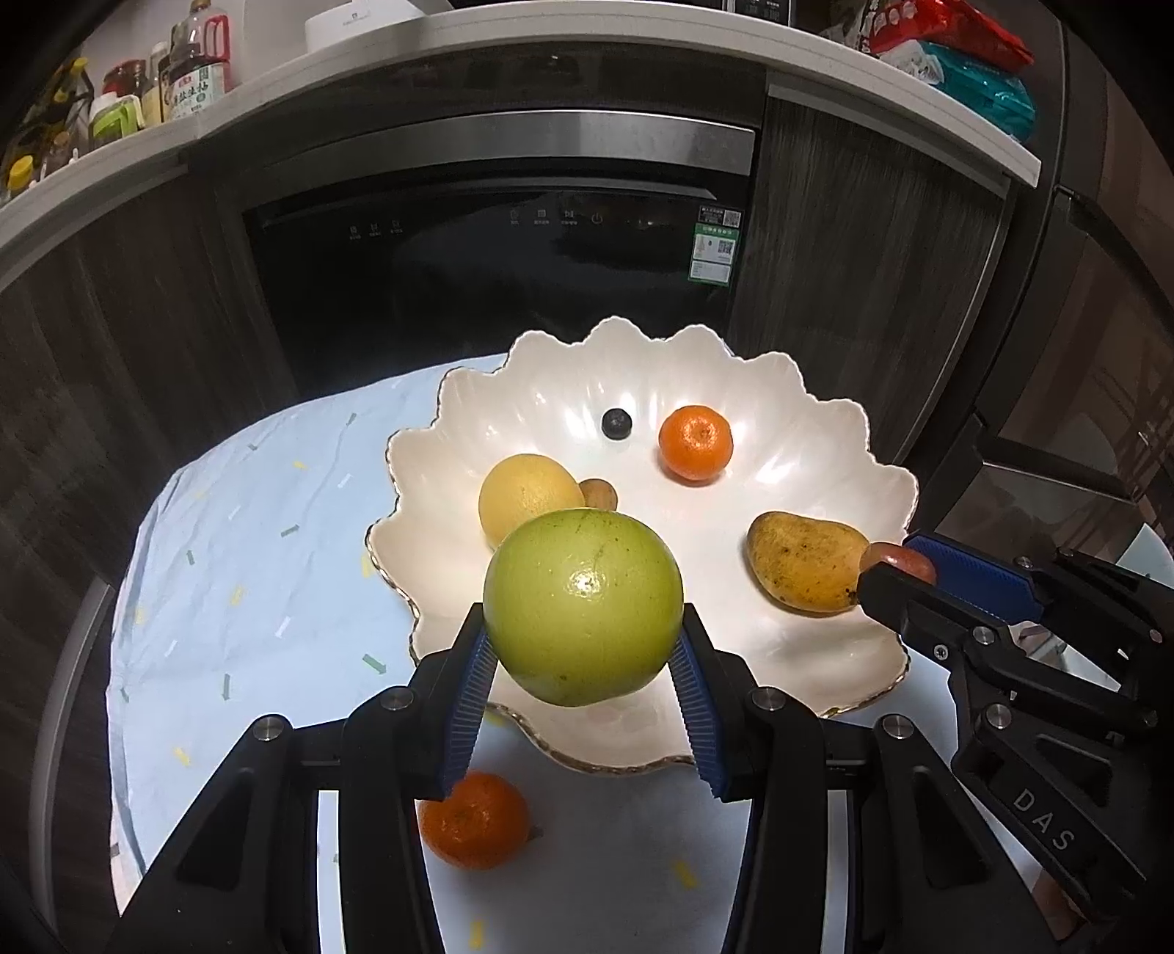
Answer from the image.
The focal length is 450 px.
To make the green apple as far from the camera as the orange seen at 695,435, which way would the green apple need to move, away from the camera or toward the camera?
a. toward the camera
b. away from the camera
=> b
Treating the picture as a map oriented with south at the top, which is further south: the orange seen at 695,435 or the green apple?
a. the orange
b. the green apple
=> a
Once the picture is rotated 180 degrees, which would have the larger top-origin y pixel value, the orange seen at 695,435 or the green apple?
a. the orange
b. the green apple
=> a
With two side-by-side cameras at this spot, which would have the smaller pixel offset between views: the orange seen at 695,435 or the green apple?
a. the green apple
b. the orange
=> b
